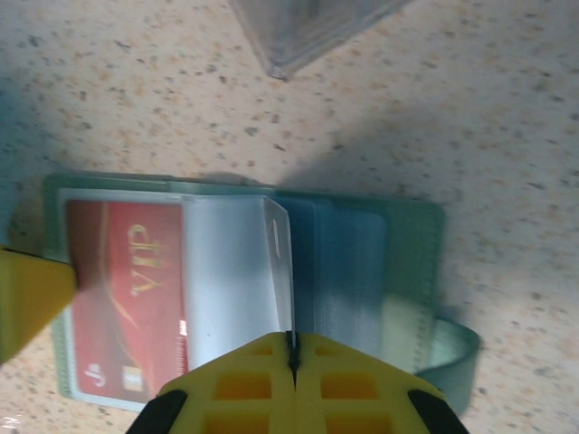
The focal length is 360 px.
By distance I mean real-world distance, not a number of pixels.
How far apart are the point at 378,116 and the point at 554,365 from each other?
0.348 feet

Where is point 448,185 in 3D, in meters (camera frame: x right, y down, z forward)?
(0.053, -0.012, 0.119)

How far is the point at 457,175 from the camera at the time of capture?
0.118 m

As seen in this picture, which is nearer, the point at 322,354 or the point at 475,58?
the point at 322,354

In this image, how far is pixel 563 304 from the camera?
0.387 feet

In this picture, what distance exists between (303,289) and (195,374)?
66mm

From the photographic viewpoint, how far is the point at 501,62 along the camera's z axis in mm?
109

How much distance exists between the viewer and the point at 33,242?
159 millimetres

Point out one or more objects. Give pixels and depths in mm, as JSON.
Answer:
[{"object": "red card", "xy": [118, 280], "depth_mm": 146}]

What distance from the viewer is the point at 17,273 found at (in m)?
0.113

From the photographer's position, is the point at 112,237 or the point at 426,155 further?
the point at 112,237

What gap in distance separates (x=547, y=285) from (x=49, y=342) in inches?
8.34

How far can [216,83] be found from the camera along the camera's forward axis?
12.8cm

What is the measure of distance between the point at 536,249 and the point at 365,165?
6.3 centimetres

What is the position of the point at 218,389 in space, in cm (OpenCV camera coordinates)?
(-1.4, 3.2, 6.8)

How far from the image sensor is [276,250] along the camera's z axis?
126 mm

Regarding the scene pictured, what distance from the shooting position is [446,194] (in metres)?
0.119
